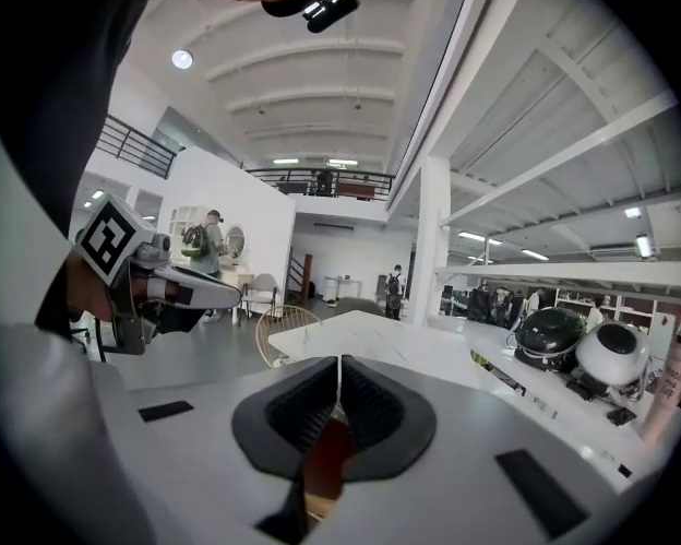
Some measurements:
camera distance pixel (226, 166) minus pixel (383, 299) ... -2.3 m
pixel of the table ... (371, 335)
